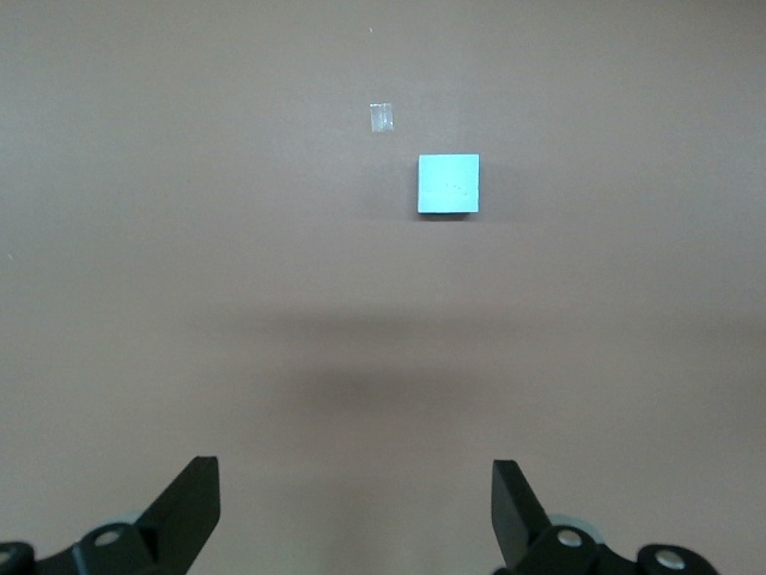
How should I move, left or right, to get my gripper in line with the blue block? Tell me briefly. Easy: right.
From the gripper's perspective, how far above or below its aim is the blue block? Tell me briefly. Around 15.5 cm up, I think.
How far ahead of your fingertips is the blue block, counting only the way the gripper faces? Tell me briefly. I'd say 34.1 cm.
